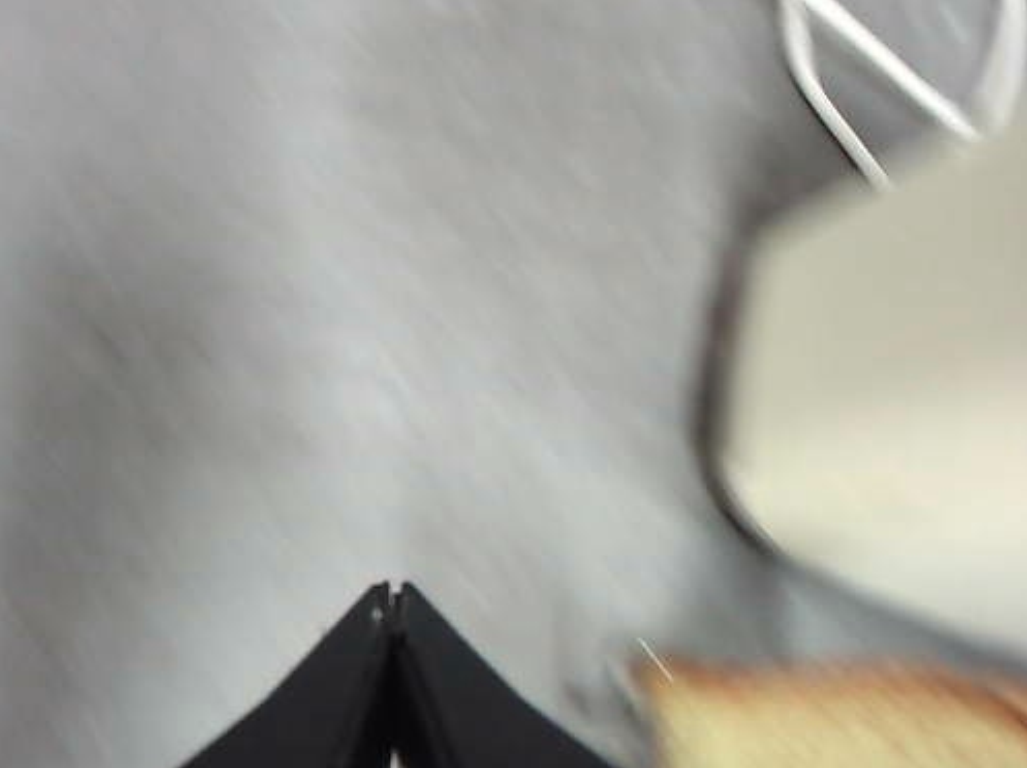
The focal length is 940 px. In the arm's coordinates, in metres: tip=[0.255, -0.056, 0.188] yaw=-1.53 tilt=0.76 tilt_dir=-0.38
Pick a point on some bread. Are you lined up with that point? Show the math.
Bread: pixel (897, 731)
Where the gripper would land, going straight down: (190, 679)
Error right in the picture ≈ 0.178 m
Error up in the picture ≈ -0.016 m
Picture right, in the arm's axes = (cos(yaw), sin(yaw)) = (cos(-1.53), sin(-1.53)) = (0.041, -0.999)
Picture up, in the arm's axes = (-sin(yaw), cos(yaw)) = (0.999, 0.041)
Move = error right × picture right + error up × picture up = 0.178 × (0.041, -0.999) + (-0.016) × (0.999, 0.041) = (-0.009, -0.178) m
Target = tip + move = (0.255, -0.056) + (-0.009, -0.178) = (0.246, -0.234) m
Distance to move = √((-0.009)² + (-0.178)²) = 0.178 m
Lined up (within 0.02 m)? 0.178 ≥ 0.02, so no
